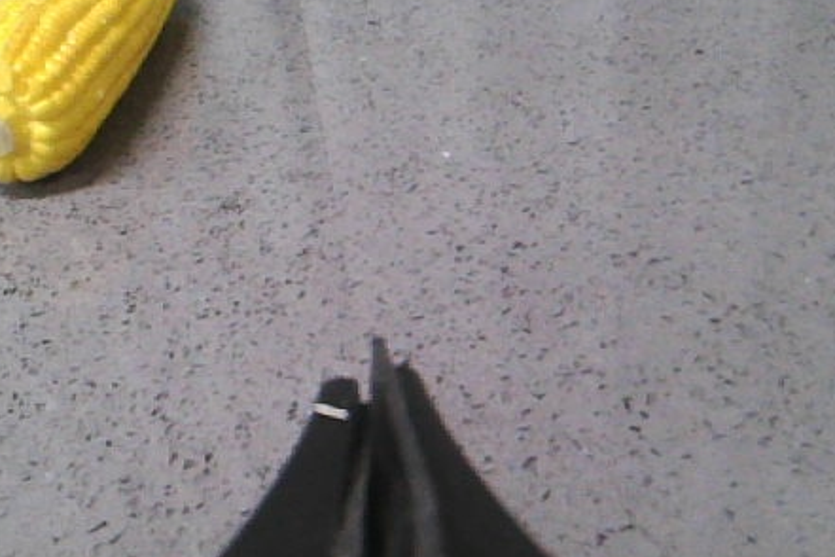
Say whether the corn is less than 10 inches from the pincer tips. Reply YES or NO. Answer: YES
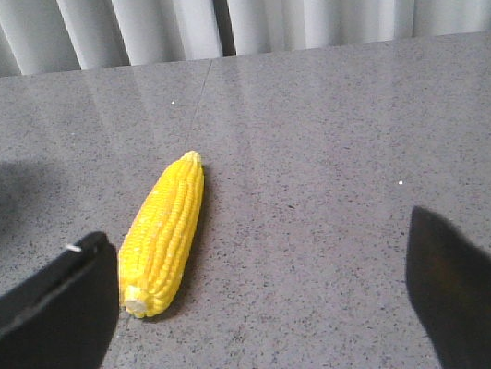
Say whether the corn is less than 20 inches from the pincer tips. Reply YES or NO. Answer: YES
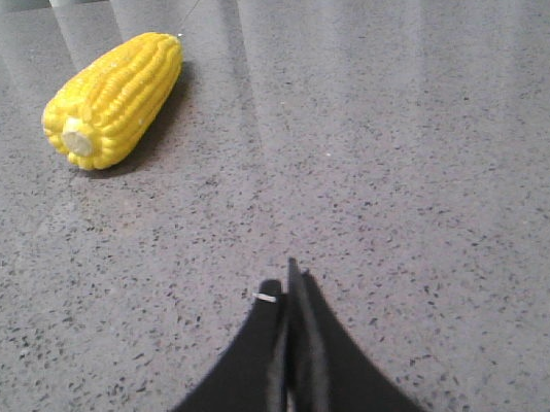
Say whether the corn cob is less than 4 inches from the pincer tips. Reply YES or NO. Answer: NO
